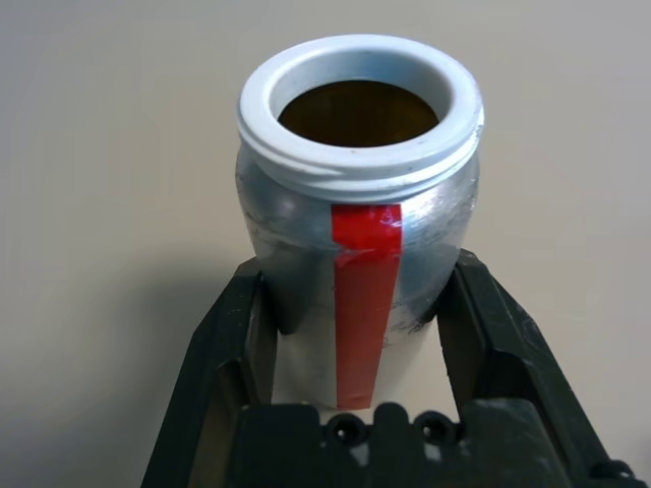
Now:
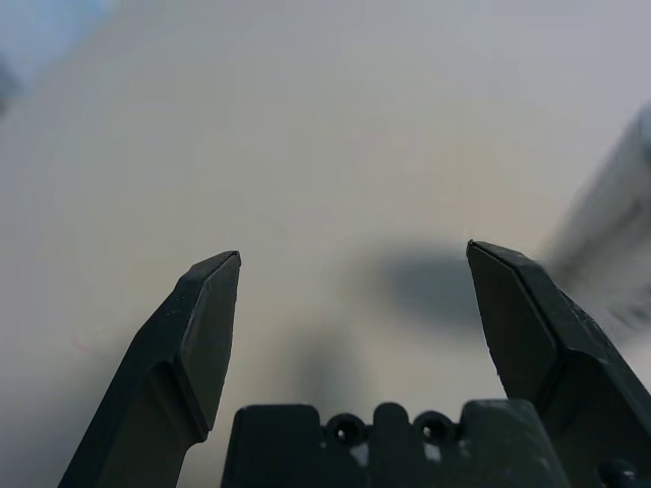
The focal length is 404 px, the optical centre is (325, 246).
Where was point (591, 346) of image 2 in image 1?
on the gripper
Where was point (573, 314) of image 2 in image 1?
on the gripper
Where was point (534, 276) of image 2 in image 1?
on the gripper
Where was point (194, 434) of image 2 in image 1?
on the gripper
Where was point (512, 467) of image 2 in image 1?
on the gripper
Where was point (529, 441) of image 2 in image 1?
on the gripper
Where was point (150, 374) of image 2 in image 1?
on the gripper
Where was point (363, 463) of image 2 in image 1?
on the gripper
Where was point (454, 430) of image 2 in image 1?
on the gripper
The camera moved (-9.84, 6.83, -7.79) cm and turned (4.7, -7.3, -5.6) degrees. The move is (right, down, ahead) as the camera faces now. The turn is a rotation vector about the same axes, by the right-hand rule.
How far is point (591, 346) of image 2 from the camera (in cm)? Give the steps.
Same point in image 1: it moves with the camera, so can't triangulate
Estimated depth ≈ 7.6 cm
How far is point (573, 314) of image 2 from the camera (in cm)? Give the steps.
Same point in image 1: it moves with the camera, so can't triangulate
Estimated depth ≈ 8.4 cm
